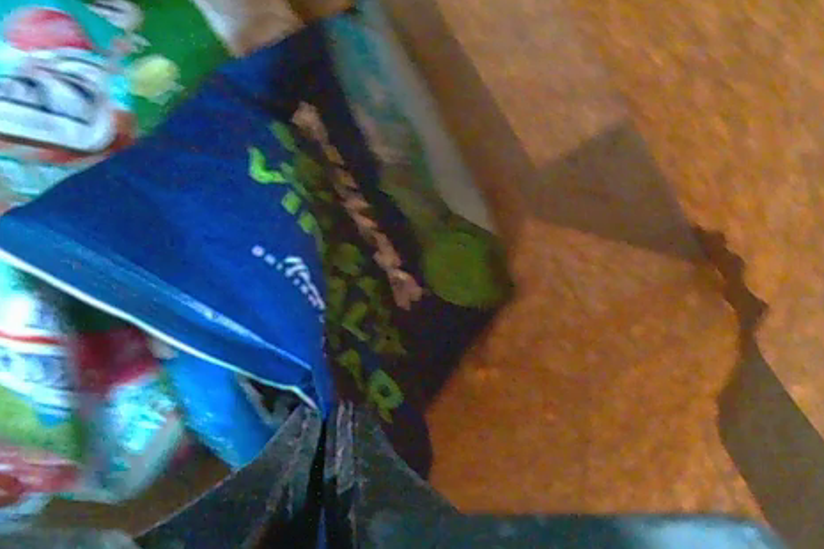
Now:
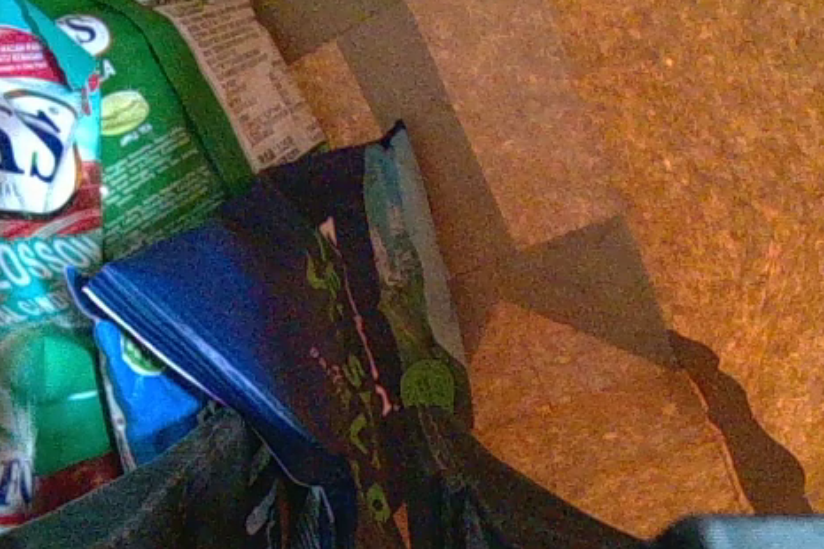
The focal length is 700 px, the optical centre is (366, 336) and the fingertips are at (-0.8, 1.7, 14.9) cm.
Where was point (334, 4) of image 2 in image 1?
out of view
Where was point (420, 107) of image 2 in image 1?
[417, 27]
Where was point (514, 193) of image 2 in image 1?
[526, 114]
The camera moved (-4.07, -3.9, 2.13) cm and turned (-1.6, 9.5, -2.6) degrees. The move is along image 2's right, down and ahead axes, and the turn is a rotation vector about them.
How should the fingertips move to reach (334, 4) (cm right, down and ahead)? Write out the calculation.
Match in image 1: out of view, so can't triangulate
Depth ≈ 22.8 cm
Right of the camera = (x − centre x) × depth / focal length = (334 − 366) × 22.8 / 700 = -1.0 cm
Down from the camera = (y − centre y) × depth / focal length = (4 − 336) × 22.8 / 700 = -10.8 cm
From the fingertips = (right, down, depth) − fingertips = (-1.0, -10.8, 22.8) − (-0.8, 1.7, 14.9) = (-0.2, -12.5, 7.9) cm
Would the fingertips close on that exact spot? no
